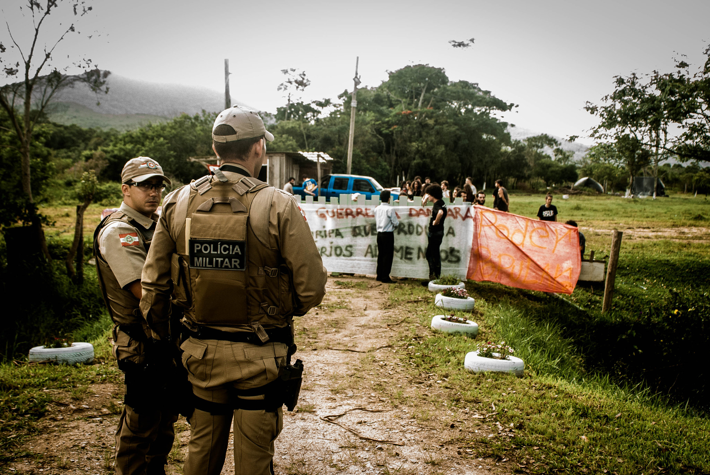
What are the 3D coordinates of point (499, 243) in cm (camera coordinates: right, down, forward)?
(283, 12, 834)

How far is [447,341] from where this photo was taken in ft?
18.0

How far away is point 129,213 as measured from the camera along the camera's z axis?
2590 millimetres

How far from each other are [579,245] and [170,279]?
25.1 ft

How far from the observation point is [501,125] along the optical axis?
4700 centimetres

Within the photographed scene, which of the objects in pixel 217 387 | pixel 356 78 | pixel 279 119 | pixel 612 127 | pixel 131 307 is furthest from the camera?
pixel 279 119

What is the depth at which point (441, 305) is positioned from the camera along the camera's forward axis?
271 inches

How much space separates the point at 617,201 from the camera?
26969 millimetres

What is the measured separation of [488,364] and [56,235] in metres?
14.5

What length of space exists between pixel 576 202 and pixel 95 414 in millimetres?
31061

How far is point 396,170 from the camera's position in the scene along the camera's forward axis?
42188 mm

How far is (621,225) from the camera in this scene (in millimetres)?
17484

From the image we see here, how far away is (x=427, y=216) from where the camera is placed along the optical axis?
29.6ft

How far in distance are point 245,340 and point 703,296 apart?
10.5 metres

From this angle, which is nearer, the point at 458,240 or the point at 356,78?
the point at 458,240

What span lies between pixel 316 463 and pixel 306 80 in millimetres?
50775

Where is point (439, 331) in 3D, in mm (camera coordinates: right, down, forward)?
(1175, 1317, 5934)

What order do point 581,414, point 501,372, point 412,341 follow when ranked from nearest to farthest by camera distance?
point 581,414
point 501,372
point 412,341

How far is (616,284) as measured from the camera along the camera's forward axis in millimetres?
10469

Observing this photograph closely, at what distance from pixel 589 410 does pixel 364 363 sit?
2.31 metres

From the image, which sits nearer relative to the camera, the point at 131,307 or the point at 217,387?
the point at 217,387

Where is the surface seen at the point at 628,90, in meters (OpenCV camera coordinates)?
(8.79, -4.71, 13.64)

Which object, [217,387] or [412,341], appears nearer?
[217,387]
